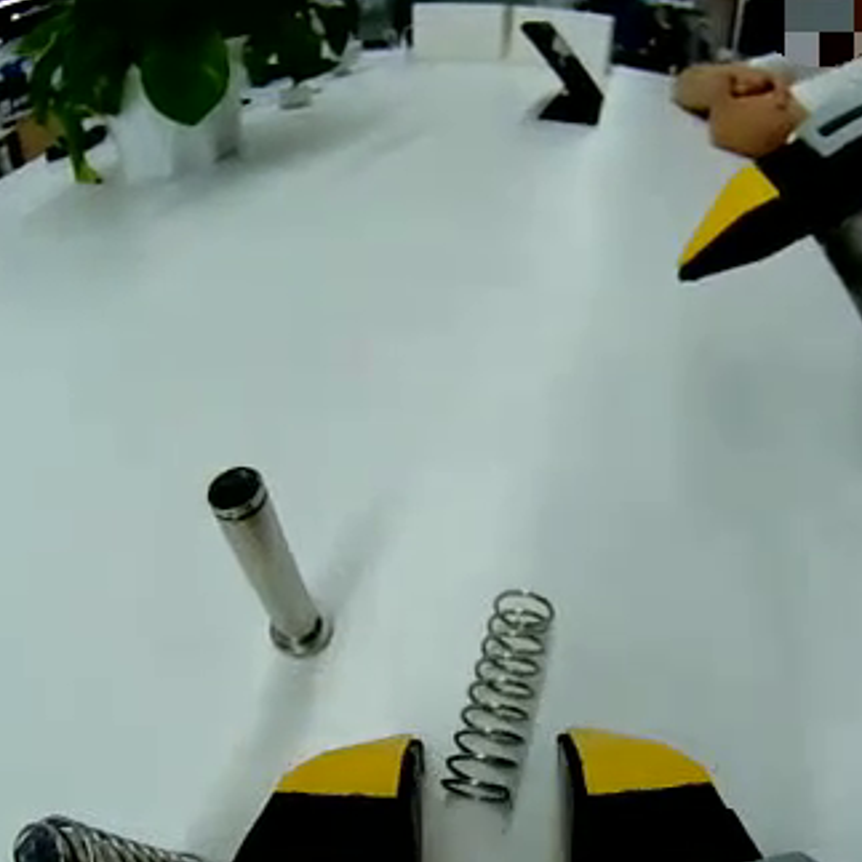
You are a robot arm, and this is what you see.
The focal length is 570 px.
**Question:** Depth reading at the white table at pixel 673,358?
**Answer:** 239 mm or so.

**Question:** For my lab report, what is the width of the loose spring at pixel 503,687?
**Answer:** Around 18 mm, I'd say.

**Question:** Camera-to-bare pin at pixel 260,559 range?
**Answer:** I'd estimate 112 mm.

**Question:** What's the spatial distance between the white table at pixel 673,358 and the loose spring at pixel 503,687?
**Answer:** Somewhere around 167 mm.

